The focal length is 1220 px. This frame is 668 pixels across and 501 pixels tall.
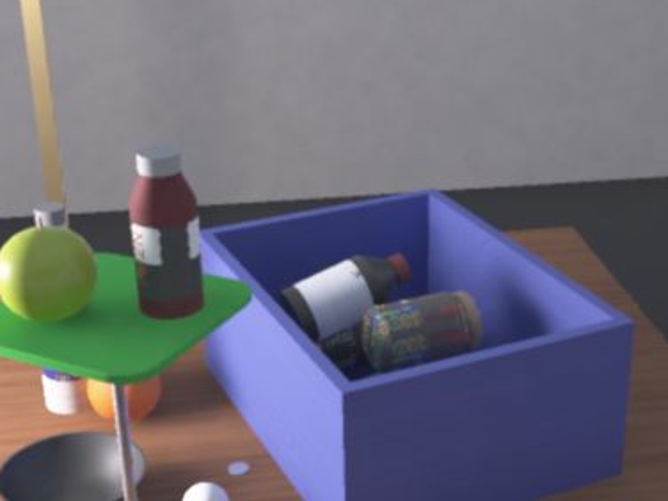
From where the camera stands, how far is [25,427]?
1.32 m

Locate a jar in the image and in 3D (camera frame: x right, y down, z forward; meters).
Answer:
(420, 331), at (0.085, 0.080, 1.203)

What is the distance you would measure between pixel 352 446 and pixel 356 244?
427 mm

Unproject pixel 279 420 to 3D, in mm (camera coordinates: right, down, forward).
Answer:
(-54, 168, 1205)

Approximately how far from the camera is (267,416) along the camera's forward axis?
4.076ft

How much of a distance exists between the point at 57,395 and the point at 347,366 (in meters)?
0.32

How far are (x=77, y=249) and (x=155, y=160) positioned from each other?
8.6 cm

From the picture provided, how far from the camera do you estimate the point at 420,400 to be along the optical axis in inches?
41.96

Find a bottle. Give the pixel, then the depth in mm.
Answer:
(166,237), 849 mm

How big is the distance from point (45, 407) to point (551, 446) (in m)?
0.56

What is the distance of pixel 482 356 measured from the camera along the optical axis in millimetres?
1083

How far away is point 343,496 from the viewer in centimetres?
107.2

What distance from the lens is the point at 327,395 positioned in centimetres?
106.2

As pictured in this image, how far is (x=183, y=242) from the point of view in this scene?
33.72 inches

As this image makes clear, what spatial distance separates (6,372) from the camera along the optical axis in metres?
1.43

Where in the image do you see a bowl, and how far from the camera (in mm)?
[66,480], 1209 mm

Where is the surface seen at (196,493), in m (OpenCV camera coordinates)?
(-0.127, 0.224, 1.124)
